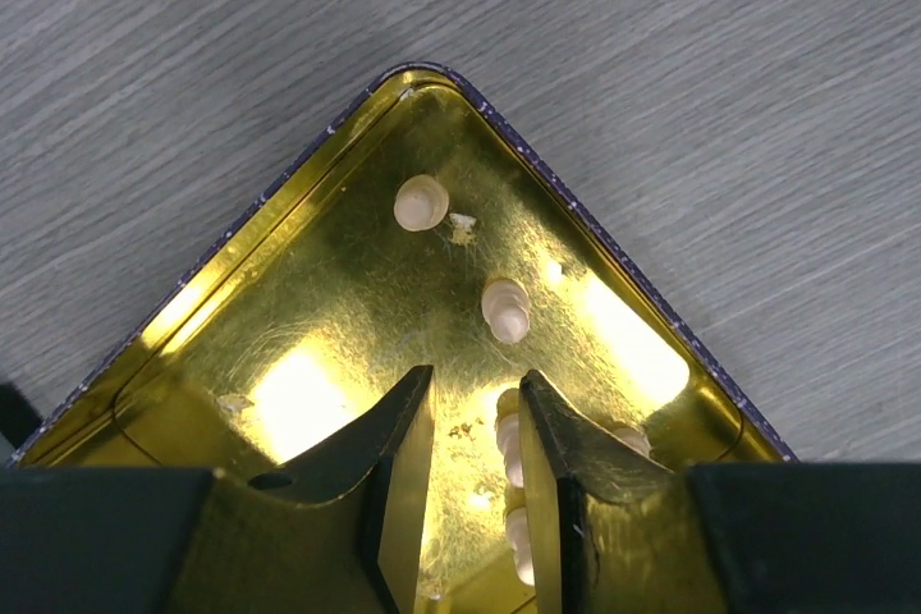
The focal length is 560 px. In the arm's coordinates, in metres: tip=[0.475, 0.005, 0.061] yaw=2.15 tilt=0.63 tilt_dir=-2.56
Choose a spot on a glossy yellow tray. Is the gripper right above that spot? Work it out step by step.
Glossy yellow tray: pixel (326, 299)
Going straight down, the gripper lands at: (474, 336)
Error right in the picture ≈ -0.050 m
Error up in the picture ≈ 0.013 m
Picture right, in the arm's axes = (cos(yaw), sin(yaw)) = (cos(2.15), sin(2.15)) = (-0.547, 0.837)
Picture up, in the arm's axes = (-sin(yaw), cos(yaw)) = (-0.837, -0.547)
Move = error right × picture right + error up × picture up = -0.050 × (-0.547, 0.837) + 0.013 × (-0.837, -0.547) = (0.016, -0.049) m
Target = tip + move = (0.475, 0.005) + (0.016, -0.049) = (0.491, -0.044) m
Length of the move = √(0.016² + (-0.049)²) = 0.052 m
Lined up (within 0.02 m)? 0.052 ≥ 0.02, so no
